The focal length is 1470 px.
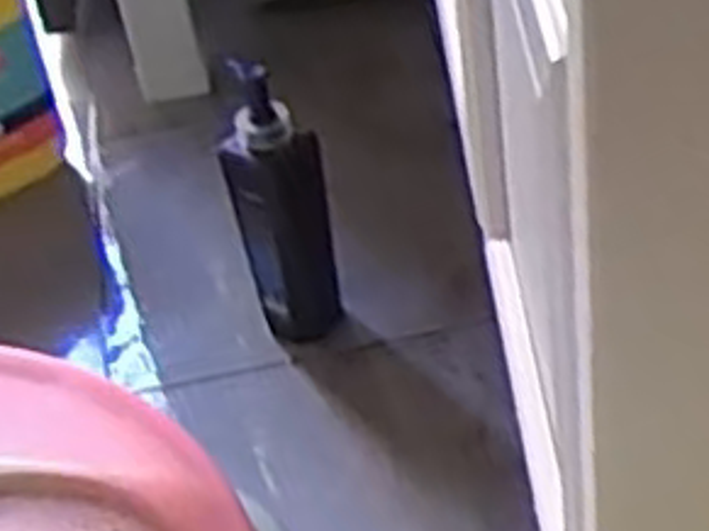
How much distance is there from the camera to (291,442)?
1.334m

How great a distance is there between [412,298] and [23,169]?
18.71 inches

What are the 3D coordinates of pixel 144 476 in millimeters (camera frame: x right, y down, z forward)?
(-141, 142, 989)

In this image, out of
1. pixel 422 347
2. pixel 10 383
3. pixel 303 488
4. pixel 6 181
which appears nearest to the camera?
pixel 10 383

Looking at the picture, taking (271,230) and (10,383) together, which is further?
(271,230)

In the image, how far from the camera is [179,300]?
1.498 meters

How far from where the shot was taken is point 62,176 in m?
1.660

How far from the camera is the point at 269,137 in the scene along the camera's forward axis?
1.315m

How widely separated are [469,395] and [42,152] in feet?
1.891

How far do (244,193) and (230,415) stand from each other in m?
0.208

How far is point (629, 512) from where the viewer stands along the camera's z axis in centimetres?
46.4

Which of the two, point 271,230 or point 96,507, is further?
point 271,230

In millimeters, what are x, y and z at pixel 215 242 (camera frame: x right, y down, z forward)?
(-144, -24, 1542)

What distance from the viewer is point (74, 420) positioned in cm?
98.2

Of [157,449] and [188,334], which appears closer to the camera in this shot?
[157,449]

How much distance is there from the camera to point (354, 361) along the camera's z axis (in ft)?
4.725

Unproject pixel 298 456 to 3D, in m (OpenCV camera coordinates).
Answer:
(-0.050, 0.172, 1.315)

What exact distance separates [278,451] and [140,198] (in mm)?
456

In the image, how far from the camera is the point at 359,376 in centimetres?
144.7

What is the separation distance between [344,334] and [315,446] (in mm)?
152

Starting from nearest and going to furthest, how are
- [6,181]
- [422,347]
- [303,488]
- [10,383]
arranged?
1. [10,383]
2. [303,488]
3. [422,347]
4. [6,181]

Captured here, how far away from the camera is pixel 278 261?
140.6 cm

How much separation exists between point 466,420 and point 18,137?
60.8cm
